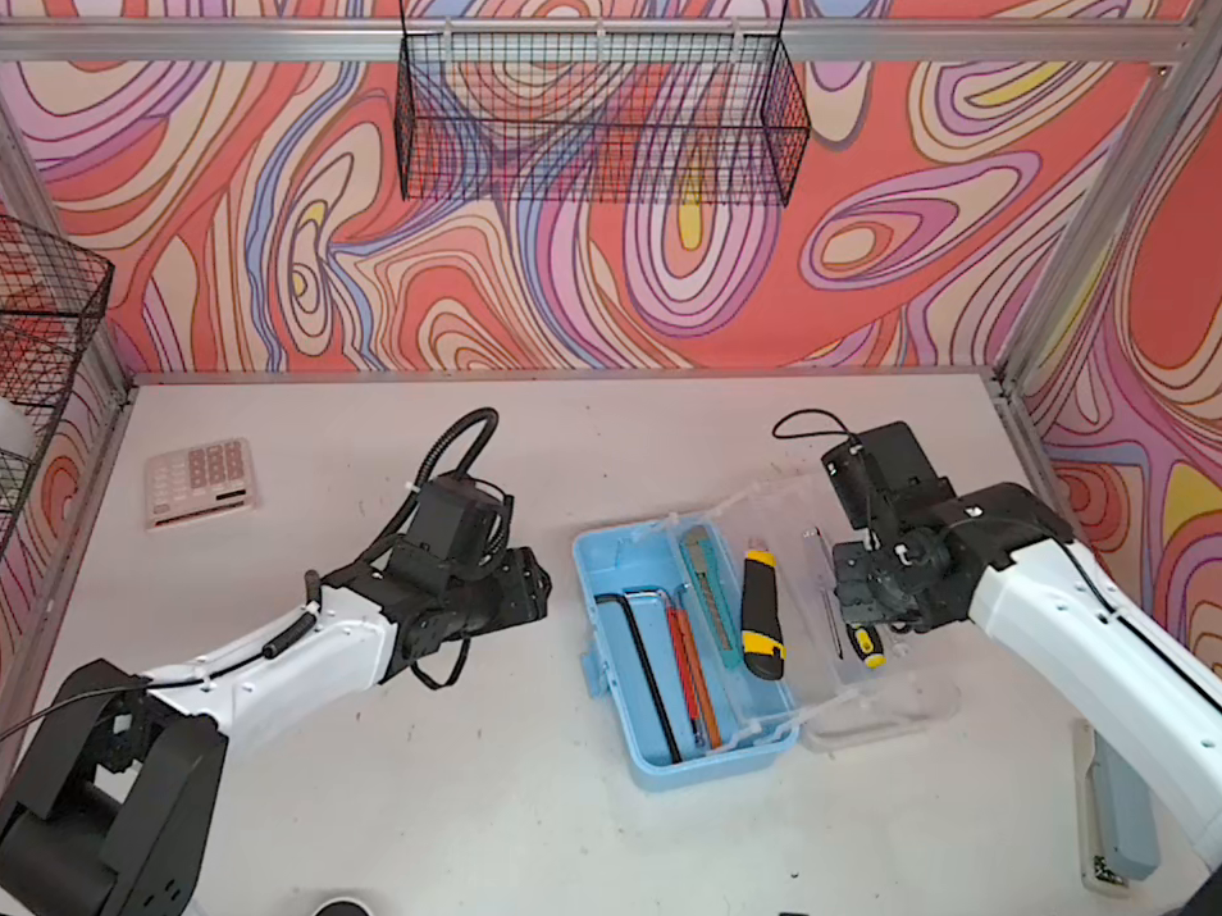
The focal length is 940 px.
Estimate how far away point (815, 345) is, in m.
1.26
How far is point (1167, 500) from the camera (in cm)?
98.8
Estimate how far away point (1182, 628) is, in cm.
96.3
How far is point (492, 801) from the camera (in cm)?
90.0
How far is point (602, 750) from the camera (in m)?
0.92
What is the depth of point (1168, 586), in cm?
98.5
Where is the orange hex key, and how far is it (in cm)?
(706, 703), 93.4 cm
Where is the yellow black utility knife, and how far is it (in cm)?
(764, 655), 88.1 cm
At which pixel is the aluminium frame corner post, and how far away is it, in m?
(1107, 232), 1.089 m
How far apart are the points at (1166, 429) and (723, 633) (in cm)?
52.9
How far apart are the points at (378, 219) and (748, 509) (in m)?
0.54
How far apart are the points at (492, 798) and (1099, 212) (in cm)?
93.2
